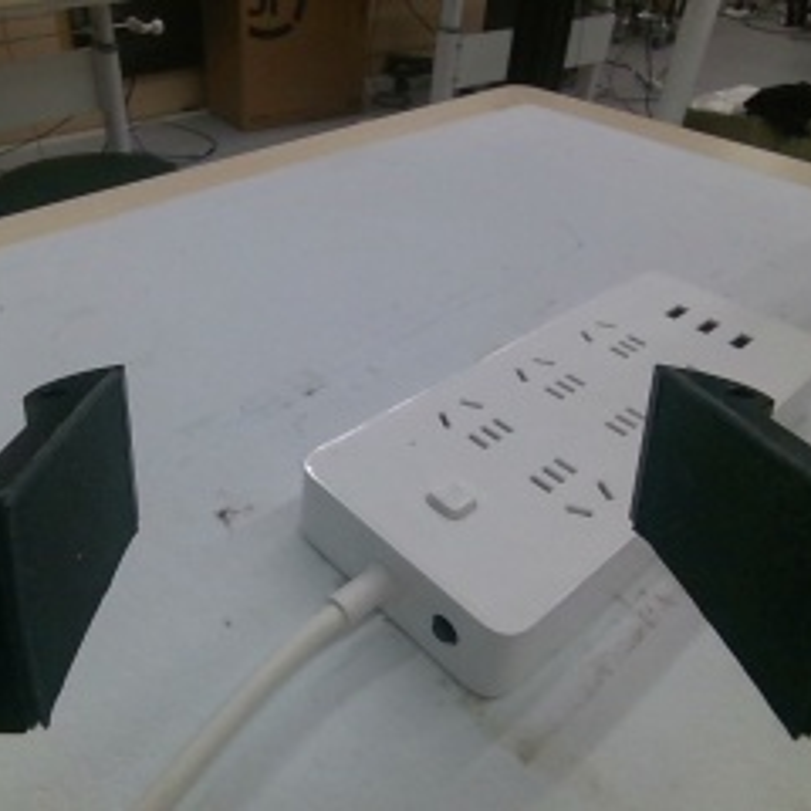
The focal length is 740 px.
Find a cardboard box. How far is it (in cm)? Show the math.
Pixel: (282, 42)
Edges: (207, 64), (363, 64)
Size in pixels = 363 − 207 = 156 px
Physical size ≈ 56.9 cm
Distance = focal length × physical size ÷ size in pixels = 740 × 56.9 ÷ 156 = 269.9 cm
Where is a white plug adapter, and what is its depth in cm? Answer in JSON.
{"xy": [471, 491], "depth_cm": 21.9}
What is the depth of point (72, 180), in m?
1.06
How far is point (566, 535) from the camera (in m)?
0.21
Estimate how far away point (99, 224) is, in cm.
43.2
